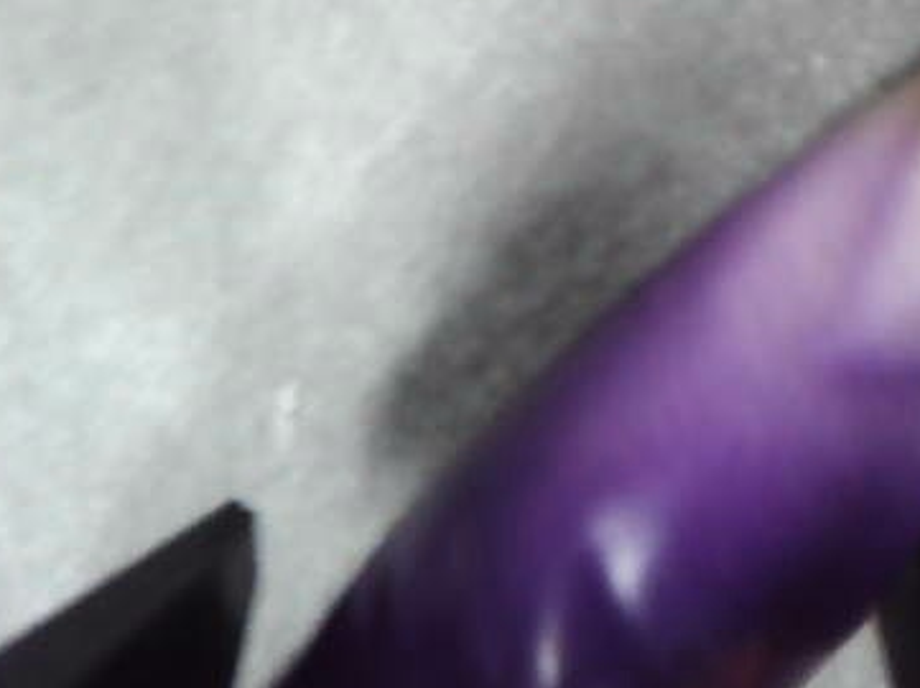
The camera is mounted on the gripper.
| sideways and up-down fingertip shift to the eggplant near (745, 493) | right: 1.3 cm; up: 2.5 cm |
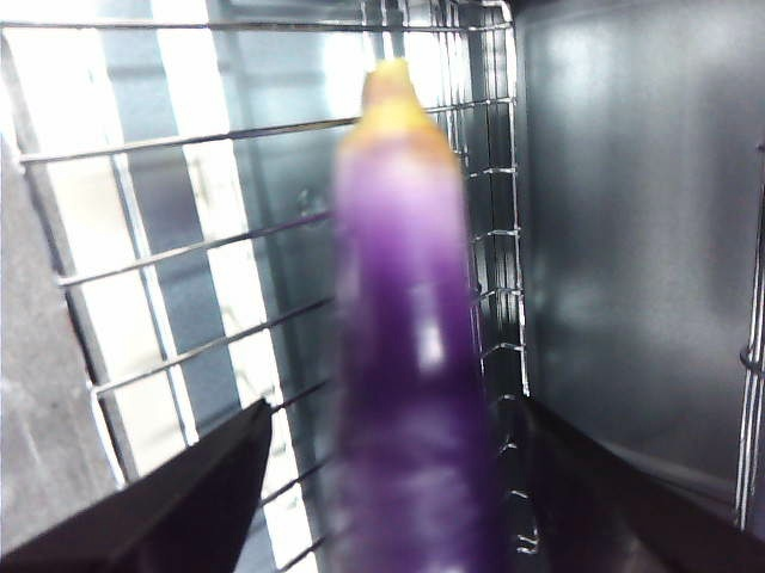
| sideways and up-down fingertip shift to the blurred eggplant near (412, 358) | right: 0.5 cm; up: 0.3 cm |
